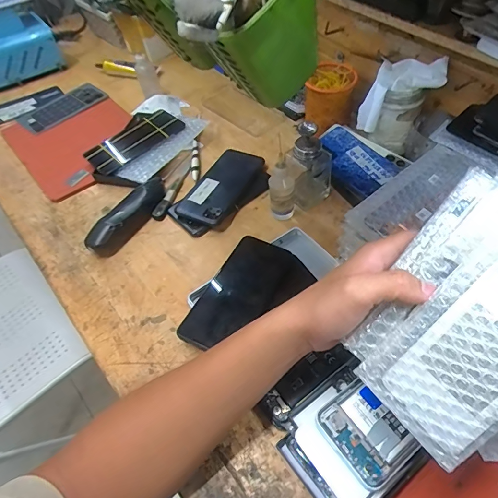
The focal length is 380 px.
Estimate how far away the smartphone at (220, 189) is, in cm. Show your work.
Opposite edges: (258, 156), (196, 224)
True span parallel to the image plane ≈ 14.1 cm
Span in the image = √((258 - 196)² + (224 - 156)²) = 92 px
Distance from the camera = focal length · true span / span in the image = 380 · 14.1 / 92 = 58.2 cm
